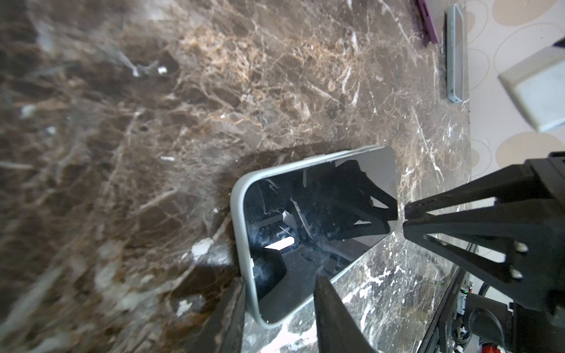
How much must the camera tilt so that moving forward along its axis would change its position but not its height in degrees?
51°

